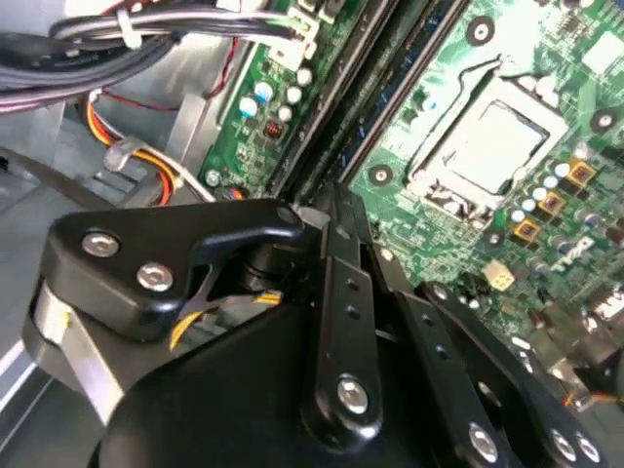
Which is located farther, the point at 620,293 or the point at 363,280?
the point at 620,293

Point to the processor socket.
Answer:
(488,147)

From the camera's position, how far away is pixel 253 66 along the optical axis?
0.168m

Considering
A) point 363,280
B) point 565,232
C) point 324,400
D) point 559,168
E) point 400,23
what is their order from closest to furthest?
point 324,400 < point 363,280 < point 400,23 < point 559,168 < point 565,232

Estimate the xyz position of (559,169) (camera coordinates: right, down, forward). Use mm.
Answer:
(120, -30, 185)

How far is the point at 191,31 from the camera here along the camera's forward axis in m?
0.119

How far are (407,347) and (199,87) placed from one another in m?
0.157

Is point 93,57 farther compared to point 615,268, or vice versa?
point 615,268

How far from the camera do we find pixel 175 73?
186 mm

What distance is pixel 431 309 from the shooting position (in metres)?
0.102

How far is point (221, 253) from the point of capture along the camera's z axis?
3.87 inches

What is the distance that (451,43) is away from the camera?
163 millimetres

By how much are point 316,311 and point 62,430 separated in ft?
0.524

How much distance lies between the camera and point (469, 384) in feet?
0.263

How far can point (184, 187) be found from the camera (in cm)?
21.1

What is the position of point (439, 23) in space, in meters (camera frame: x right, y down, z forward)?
(0.052, -0.083, 0.154)

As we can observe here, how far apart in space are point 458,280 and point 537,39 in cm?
12.9

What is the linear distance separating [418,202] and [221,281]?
127 millimetres
